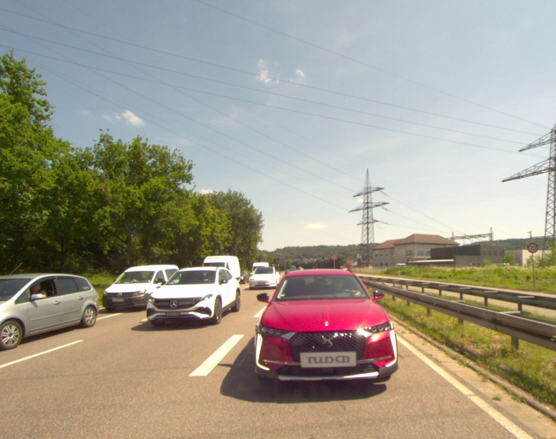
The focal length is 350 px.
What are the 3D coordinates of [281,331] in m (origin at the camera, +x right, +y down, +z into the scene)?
(0.05, 1.35, 4.08)

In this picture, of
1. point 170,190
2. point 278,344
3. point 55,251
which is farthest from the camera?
point 55,251

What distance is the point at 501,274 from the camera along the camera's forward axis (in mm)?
33431

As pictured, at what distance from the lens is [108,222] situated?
68.3 feet

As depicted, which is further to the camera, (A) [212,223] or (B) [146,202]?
(A) [212,223]

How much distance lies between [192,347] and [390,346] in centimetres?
490

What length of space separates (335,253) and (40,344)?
109ft

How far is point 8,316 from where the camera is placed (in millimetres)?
7650

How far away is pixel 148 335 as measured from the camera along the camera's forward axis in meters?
9.20

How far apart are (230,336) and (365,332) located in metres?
5.20

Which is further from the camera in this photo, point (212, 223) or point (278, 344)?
point (212, 223)

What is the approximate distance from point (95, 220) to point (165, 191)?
181 inches

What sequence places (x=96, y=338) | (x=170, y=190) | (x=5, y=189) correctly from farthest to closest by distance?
(x=170, y=190) → (x=5, y=189) → (x=96, y=338)

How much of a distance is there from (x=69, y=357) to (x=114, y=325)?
13.4ft

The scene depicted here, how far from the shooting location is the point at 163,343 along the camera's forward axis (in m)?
8.04

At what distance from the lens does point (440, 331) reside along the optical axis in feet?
23.8

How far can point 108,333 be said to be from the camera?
9.84 meters

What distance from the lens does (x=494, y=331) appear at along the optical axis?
4923mm

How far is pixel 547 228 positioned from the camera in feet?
170

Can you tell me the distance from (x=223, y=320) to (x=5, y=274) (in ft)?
77.2

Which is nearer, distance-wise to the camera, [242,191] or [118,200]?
[118,200]

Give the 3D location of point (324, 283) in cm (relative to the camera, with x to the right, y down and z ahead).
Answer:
(78, 107, 569)

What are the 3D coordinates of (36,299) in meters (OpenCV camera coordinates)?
(-5.80, 1.98, 8.94)
